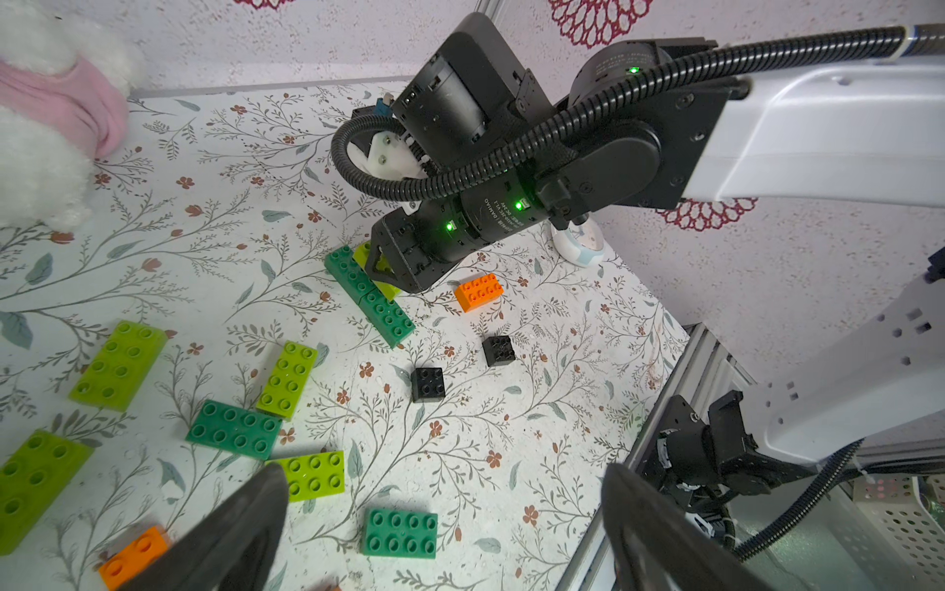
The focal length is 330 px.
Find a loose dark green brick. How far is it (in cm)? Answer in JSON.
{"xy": [400, 531], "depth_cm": 29.1}
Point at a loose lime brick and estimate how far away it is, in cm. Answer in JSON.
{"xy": [313, 476], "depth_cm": 28.5}
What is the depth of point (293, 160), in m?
0.465
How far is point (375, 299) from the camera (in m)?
0.386
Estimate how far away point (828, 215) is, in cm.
49.1
